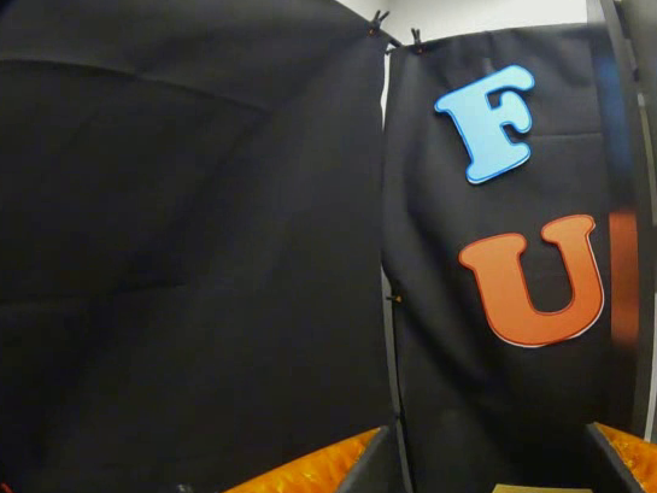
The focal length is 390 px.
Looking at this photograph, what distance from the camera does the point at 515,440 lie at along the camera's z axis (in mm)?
764

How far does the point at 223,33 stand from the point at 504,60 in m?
0.695

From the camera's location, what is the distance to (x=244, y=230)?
0.704 metres

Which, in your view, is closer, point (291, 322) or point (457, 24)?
point (291, 322)

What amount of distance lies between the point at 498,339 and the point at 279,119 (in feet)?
2.371

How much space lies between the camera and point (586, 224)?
0.698 metres

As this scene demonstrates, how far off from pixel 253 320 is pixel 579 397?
739 mm

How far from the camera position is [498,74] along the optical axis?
82.8 centimetres

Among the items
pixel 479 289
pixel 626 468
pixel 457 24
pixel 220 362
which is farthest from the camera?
pixel 457 24

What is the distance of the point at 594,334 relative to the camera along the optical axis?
2.203ft

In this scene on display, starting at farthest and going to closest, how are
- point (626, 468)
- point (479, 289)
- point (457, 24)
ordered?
point (457, 24) → point (479, 289) → point (626, 468)

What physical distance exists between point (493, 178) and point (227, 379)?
749mm

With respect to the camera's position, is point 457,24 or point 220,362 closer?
point 220,362

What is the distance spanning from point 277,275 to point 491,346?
1.681 ft

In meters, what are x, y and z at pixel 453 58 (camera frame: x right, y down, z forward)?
(0.283, -0.587, 0.903)

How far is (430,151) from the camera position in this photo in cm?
91.6

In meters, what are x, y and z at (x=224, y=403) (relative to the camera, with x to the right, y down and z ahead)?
(-0.219, 0.305, 0.648)

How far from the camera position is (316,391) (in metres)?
0.775

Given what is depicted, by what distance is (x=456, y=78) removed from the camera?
0.896 m

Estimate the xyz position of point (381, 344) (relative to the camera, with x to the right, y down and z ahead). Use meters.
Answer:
(0.120, 0.270, 0.919)

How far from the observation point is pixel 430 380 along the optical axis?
0.894 m

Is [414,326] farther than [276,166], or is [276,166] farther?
[414,326]

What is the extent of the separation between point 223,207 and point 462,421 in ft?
2.574
